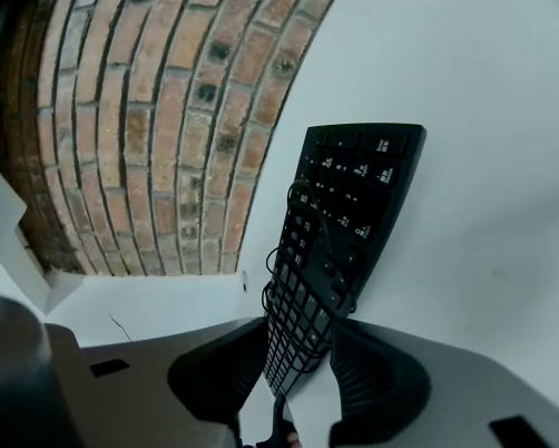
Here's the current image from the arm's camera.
**What's the z-distance of the point at (254, 193) from the camera?**
about 39.7 cm

**In terms of distance from the camera, does the point at (257, 86) exceed the point at (187, 245)? (Y/N)**
N

**For the log: distance between the point at (257, 86) and the point at (174, 169)?**
about 22.3 cm

**Given the point at (174, 169) and the point at (172, 231), return the one farther from the camera.**
the point at (172, 231)

**Give me the range from the camera to the point at (188, 103).**
about 24.6 cm

**If you stretched a string from the point at (254, 193) straight to the point at (188, 103), how long would it be?**
about 22.8 cm

**How far is the point at (187, 245) to the point at (172, 231)?**
about 5.9 cm

**what depth is the point at (172, 221) at**
about 36.8 cm

